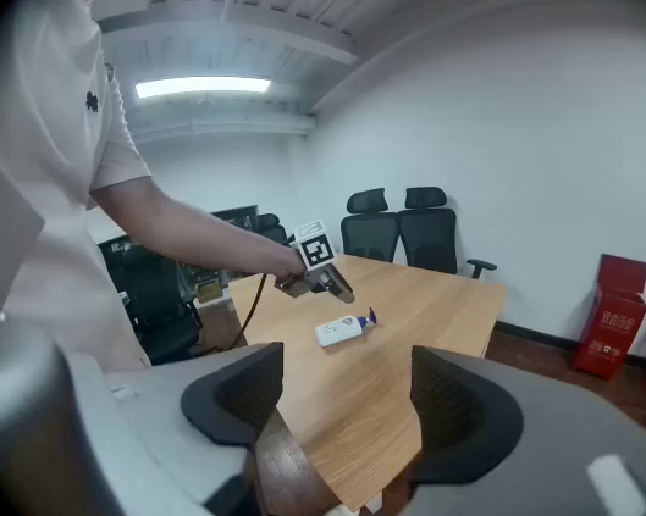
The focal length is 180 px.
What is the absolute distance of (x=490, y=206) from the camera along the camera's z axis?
85.0 centimetres

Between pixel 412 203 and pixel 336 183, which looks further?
pixel 336 183

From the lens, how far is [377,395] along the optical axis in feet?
0.859

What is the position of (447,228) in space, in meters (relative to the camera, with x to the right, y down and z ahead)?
(0.834, -0.208, 1.075)

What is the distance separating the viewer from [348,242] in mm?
1234

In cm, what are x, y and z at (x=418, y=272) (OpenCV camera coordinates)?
(40.3, 6.1, 71.8)

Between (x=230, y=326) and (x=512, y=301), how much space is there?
2383 mm

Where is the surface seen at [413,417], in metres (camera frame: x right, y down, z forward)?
(0.131, 0.249, 0.207)

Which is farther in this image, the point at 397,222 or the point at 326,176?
the point at 326,176

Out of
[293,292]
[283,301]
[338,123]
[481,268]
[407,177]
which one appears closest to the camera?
[293,292]

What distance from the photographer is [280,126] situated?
193.2cm

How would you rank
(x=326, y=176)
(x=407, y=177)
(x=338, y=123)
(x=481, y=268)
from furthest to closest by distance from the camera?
(x=326, y=176)
(x=338, y=123)
(x=407, y=177)
(x=481, y=268)

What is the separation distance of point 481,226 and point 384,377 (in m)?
1.182

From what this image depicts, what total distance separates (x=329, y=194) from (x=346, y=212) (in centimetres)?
36.4

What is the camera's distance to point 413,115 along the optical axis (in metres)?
1.077

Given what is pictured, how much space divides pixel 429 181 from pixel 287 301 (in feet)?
4.083

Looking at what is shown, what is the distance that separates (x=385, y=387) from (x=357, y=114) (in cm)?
201.8

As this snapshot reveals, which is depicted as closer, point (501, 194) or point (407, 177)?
point (501, 194)

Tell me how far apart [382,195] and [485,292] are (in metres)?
0.738

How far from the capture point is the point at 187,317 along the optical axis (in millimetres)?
1140

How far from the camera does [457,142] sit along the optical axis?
2.942 ft

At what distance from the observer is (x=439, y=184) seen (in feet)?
3.600

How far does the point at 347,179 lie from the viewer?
1837 mm
